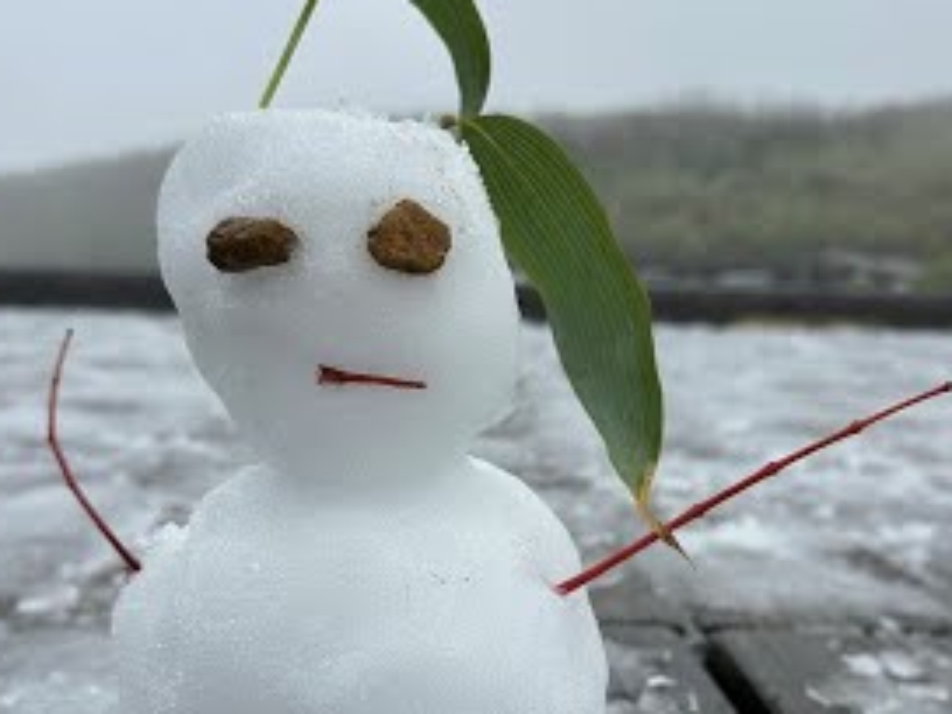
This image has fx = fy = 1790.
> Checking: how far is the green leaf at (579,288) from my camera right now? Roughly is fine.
Its depth is about 0.34 m.
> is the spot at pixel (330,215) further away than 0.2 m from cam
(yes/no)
yes
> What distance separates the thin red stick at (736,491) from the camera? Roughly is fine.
Its depth is about 0.34 m.
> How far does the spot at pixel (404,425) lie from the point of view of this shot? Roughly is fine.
0.34 m.
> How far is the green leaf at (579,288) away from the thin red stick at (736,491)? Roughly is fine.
I'd say 0.05 m.
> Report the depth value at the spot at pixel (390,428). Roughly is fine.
Its depth is about 0.34 m.
